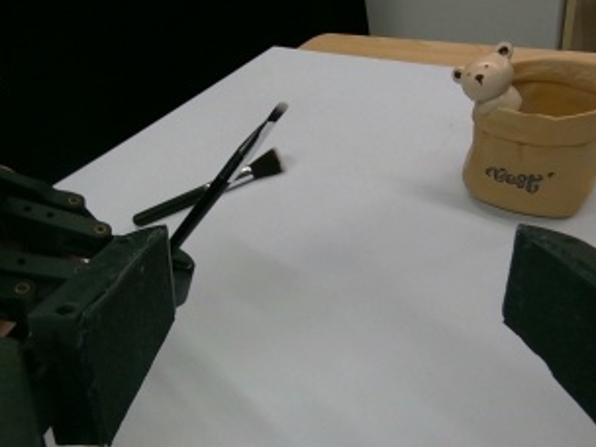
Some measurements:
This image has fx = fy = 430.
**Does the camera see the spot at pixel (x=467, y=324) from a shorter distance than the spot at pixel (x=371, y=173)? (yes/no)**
Yes.

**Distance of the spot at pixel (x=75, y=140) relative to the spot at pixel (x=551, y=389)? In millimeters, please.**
Around 1287 mm, point to point.

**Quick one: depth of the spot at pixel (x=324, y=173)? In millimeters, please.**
Close to 376 mm.

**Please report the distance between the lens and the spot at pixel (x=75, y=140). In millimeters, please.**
Roughly 1200 mm from the viewpoint.

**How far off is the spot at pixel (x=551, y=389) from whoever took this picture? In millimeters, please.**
Looks like 201 mm.

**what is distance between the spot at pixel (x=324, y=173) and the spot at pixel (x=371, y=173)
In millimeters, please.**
I get 43 mm.

